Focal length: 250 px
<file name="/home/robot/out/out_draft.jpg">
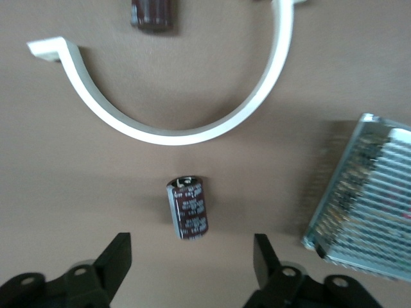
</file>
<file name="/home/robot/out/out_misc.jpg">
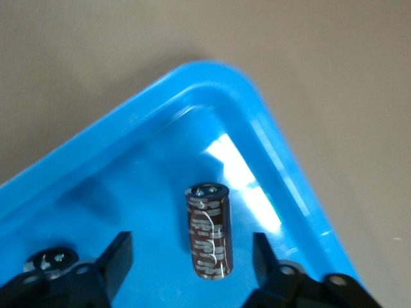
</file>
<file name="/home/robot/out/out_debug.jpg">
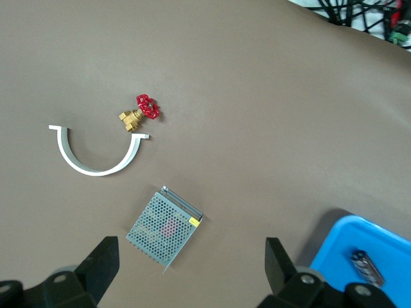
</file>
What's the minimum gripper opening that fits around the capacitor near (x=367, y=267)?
3.0cm

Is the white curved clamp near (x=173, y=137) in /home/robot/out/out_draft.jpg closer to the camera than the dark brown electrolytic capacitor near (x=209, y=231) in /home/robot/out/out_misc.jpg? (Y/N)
N

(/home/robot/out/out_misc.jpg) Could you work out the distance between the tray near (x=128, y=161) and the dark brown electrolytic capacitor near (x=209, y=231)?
6.8cm

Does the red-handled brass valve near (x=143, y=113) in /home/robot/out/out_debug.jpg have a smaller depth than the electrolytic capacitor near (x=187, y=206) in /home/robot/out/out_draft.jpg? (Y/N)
N

